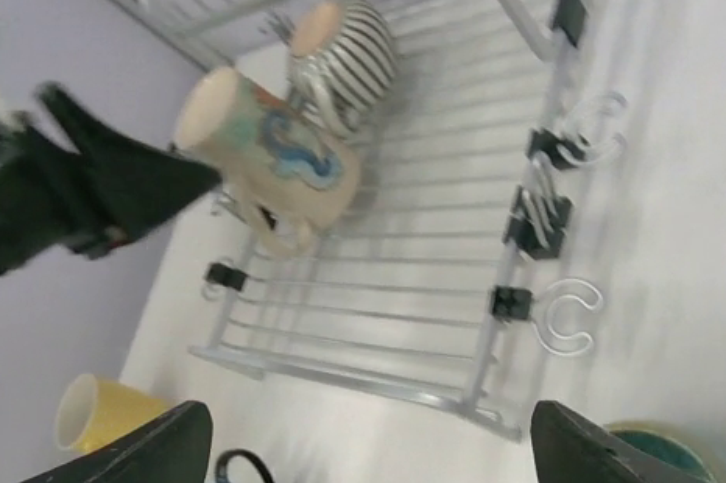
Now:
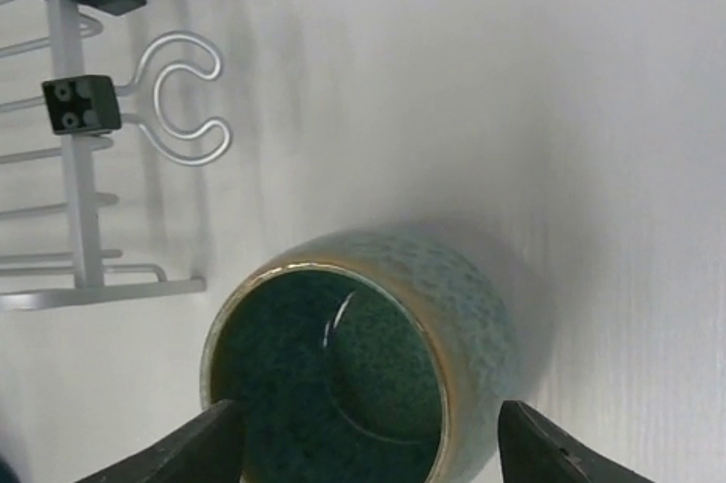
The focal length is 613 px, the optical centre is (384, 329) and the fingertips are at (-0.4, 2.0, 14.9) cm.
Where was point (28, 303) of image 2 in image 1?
[435, 401]
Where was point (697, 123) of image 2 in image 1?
out of view
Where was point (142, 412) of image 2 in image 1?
out of view
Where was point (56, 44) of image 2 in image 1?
[503, 267]
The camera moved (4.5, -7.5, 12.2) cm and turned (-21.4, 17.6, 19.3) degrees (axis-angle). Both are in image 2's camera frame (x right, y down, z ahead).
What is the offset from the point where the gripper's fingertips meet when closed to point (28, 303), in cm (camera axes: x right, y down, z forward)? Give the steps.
In image 1: (435, 401)
Lens distortion: small
Without the rotation = (435, 401) rotated by (21.4, -17.6, -19.3) degrees = (226, 181)
Disparity in x = 226 - 28 = 198 px
Pixels from centre = 226 - 384 = -158 px
Depth = (focal length * move right - pixels from centre * move ahead) / disparity = (613 * 4.5 - (-158) * 12.2) / 198 = (2758.5 - (-1927.6)) / 198 = 4686.1 / 198 = 23.7 cm
Right of the camera = (x - centre x) * depth / focal length = (28 - 384) * 23.7 / 613 = -13.8 cm
Down from the camera = (y - centre y) * depth / focal length = (303 - 329) * 23.7 / 613 = -1.0 cm
From the fingertips = (right, down, depth) - fingertips = (-13.8, -1.0, 23.7) - (-0.4, 2.0, 14.9) = (-13.4, -3.0, 8.8) cm
Would the fingertips close on that exact spot? no
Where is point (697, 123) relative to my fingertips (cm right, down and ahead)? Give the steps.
In image 1: out of view, so can't triangulate
Depth: about 21.2 cm
Right of the camera: about 11.0 cm
Down from the camera: about -7.2 cm
From the fingertips = (right, down, depth) - fingertips = (11.0, -7.2, 21.2) - (-0.4, 2.0, 14.9) = (11.4, -9.2, 6.3) cm
Would the fingertips close on that exact spot? no
